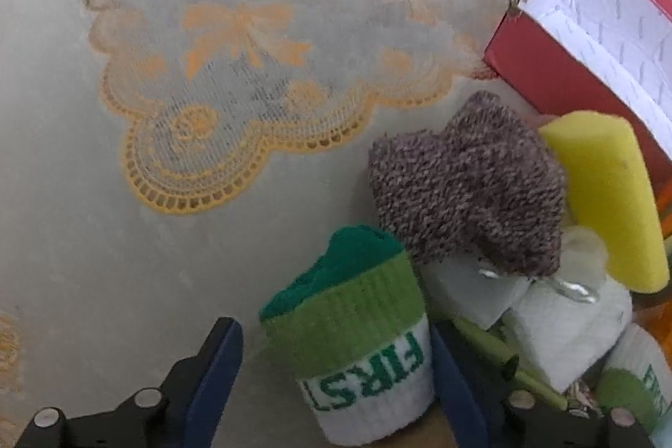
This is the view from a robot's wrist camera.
<question>Looking from the camera, on which side of the yellow foam block seen at x=611, y=199 would you find the rolled green-and-white knitted sock seen at x=364, y=343, left or right? Return JSON.</question>
<answer>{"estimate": "left"}</answer>
<question>Which direction, left or right, must x grow across the image so that the yellow foam block seen at x=611, y=199 gets a larger x than the rolled green-and-white knitted sock seen at x=364, y=343? Return JSON.</question>
<answer>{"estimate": "right"}</answer>
<question>If a scanner read this picture from top to bottom, which of the rolled green-and-white knitted sock seen at x=364, y=343 or the yellow foam block seen at x=611, y=199 would get scanned first? Return JSON.</question>
<answer>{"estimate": "the yellow foam block"}</answer>
